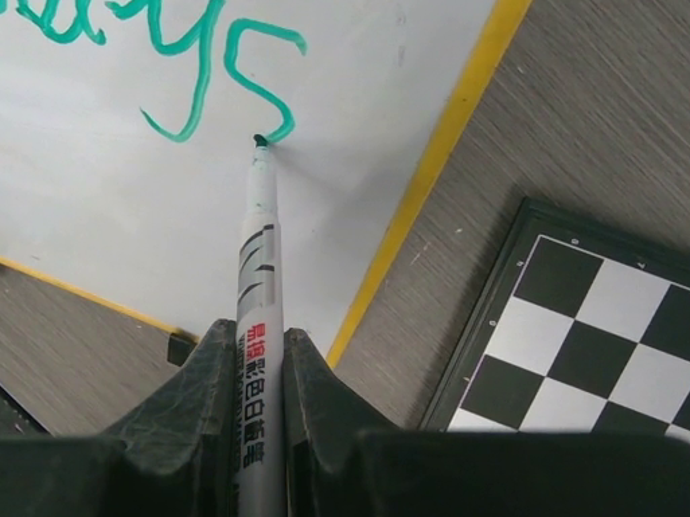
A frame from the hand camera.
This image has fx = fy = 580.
The z-distance from the camera to the marker seen at (258, 254) is 13.3 centimetres.
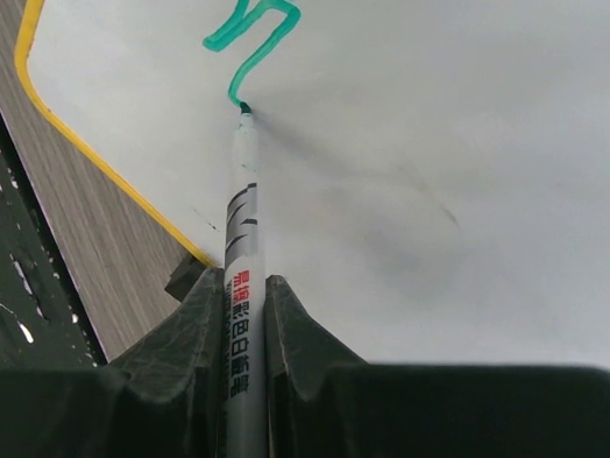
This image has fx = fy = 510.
The z-distance from the camera to the marker seen at (242, 230) is 13.0 centimetres.
